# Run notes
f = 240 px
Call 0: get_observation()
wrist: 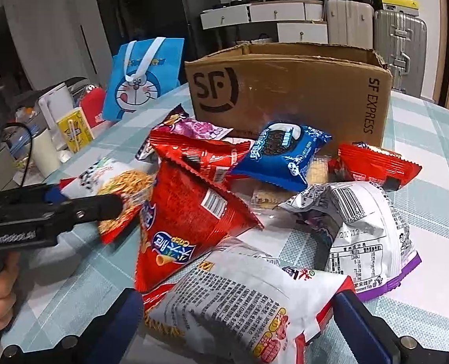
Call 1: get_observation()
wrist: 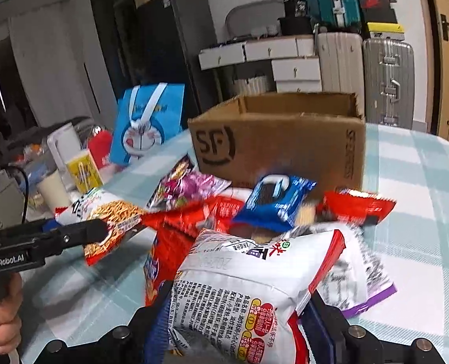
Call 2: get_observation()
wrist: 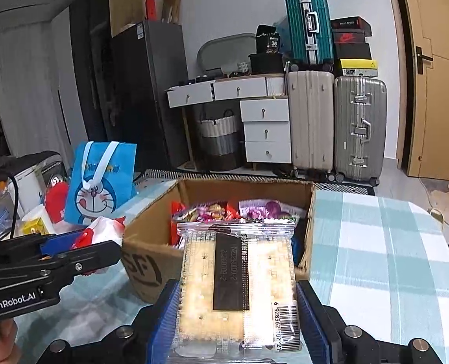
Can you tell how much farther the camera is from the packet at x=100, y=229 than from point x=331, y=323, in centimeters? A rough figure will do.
~13 cm
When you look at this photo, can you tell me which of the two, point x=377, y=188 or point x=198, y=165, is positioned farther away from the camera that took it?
point x=198, y=165
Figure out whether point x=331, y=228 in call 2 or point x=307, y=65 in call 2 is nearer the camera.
point x=331, y=228 in call 2
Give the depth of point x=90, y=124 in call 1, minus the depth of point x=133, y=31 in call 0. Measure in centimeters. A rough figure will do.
-67 cm
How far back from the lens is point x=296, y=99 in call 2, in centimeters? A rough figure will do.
~197 cm
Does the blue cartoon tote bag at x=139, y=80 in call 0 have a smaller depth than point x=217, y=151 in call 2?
yep
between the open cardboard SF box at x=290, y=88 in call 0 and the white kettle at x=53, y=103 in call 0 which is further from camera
the white kettle
